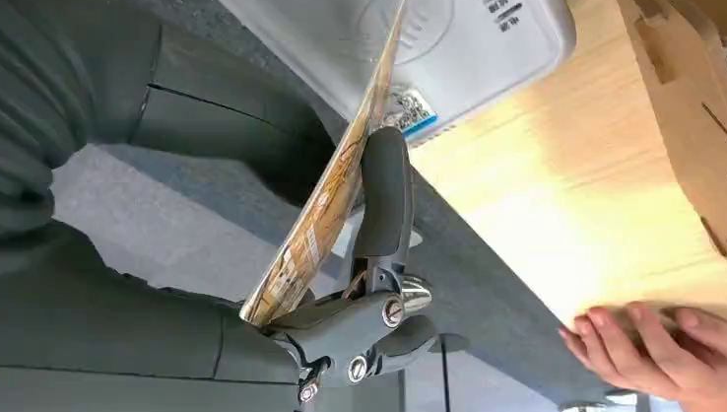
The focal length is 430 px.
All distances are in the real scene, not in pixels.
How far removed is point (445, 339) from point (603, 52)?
2272 mm

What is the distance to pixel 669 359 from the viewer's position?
336 mm

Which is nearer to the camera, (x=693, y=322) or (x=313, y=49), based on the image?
(x=313, y=49)

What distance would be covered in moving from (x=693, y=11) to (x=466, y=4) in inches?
2.32

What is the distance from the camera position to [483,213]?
0.879 feet

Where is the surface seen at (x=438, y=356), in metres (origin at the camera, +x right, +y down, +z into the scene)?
(0.432, 0.867, 2.450)

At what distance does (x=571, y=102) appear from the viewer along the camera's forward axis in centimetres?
20.3

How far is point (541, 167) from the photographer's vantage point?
0.23m

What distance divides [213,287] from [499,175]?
2006 mm

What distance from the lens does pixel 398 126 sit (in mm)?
177

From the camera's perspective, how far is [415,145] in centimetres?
18.7

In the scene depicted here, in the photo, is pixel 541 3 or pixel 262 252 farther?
pixel 262 252

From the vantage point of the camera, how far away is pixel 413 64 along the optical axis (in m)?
0.15

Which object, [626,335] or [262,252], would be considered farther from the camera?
[262,252]

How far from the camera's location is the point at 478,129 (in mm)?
216

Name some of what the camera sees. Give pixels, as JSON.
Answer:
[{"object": "thin yellowish printed card", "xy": [333, 188]}]

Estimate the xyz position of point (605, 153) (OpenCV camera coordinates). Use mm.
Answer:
(126, -27, 227)
